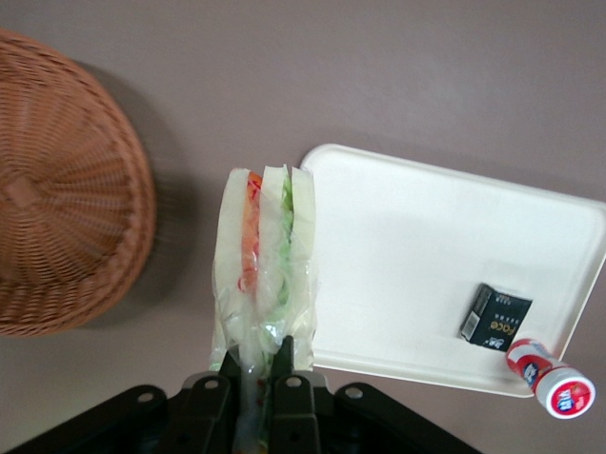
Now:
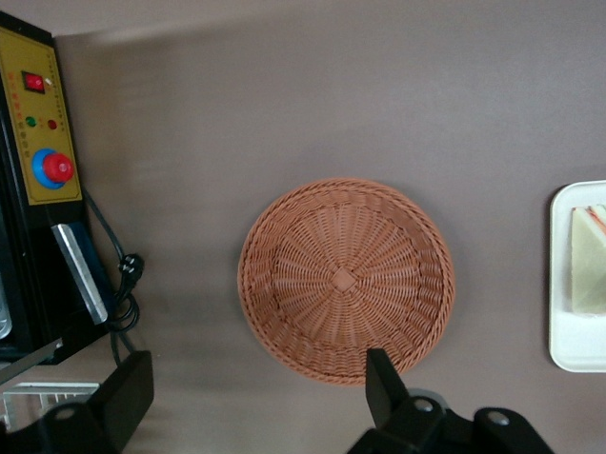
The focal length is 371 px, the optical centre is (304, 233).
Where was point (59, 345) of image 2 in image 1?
out of view
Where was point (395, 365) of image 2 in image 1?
[61, 318]
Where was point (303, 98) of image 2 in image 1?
out of view
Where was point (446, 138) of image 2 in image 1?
[198, 39]
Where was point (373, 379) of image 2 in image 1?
on the gripper
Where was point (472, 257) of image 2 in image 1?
[201, 205]
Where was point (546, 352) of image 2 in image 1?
hidden
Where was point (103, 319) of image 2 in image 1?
out of view
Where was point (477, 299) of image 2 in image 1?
[199, 258]
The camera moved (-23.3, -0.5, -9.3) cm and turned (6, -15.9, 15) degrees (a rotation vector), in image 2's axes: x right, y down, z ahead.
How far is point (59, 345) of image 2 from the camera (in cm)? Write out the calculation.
In image 1: out of view, so can't triangulate
Depth by eye ≈ 52.4 cm
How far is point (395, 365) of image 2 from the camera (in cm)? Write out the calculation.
In image 1: (61, 318)
Lens distortion: small
With the camera's turn undone = (61, 318) rotated by (-6, 15.9, -15) degrees = (213, 390)
Shift in x = 213 − 395 = -182 px
Pixels from centre = 213 − 304 = -91 px
Depth = (focal length × move right − pixels from centre × move ahead) ÷ shift = (371 × (-23.3) − (-91) × (-9.3)) ÷ (-182) = (-8644.3 − 846.3) ÷ (-182) = -9490.6 ÷ (-182) = 52.1 cm
